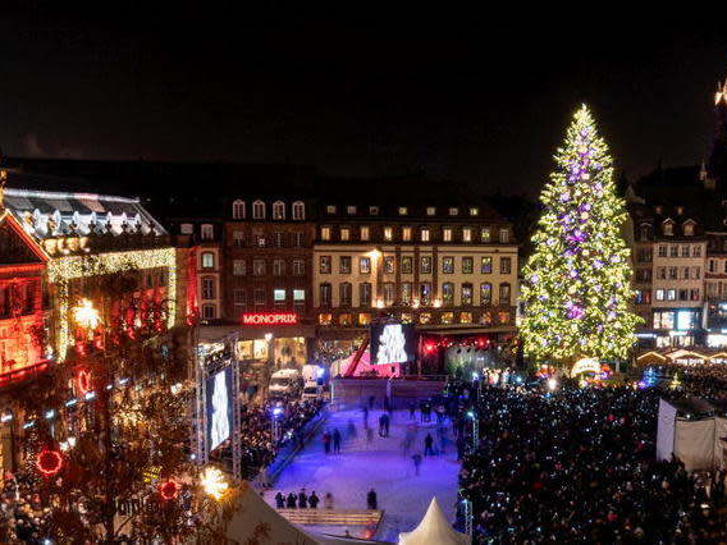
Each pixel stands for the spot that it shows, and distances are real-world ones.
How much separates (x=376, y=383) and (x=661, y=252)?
37.1m

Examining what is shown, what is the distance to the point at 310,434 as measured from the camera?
41.1 meters

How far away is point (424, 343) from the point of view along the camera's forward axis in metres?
56.2

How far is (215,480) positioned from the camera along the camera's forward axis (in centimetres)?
2030

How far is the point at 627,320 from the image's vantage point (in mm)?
46581

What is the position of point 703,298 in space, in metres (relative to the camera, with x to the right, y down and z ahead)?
(30.54, 2.36, 73.65)

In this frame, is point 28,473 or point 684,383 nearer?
point 28,473

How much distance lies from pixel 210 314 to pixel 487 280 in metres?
23.3

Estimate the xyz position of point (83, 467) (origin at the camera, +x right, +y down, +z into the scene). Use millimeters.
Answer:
(-4597, 3211, 13671)

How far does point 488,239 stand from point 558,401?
33774 mm

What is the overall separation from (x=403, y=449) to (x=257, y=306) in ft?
102

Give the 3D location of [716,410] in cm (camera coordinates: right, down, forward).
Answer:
(1185, 462, 2754)

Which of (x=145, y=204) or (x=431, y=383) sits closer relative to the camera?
(x=431, y=383)

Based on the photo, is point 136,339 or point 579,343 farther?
point 579,343

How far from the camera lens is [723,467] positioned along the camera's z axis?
2634 cm

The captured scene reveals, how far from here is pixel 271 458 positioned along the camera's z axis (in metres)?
34.6

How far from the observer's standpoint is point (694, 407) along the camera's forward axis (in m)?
27.6

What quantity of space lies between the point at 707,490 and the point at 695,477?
1.81 ft

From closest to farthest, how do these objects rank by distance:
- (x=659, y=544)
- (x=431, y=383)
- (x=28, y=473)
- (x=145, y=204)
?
(x=659, y=544) < (x=28, y=473) < (x=431, y=383) < (x=145, y=204)

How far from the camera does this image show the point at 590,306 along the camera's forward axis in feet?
152

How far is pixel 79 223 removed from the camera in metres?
45.1

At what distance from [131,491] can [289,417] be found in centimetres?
2745

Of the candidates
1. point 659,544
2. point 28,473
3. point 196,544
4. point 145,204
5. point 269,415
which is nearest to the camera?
point 196,544
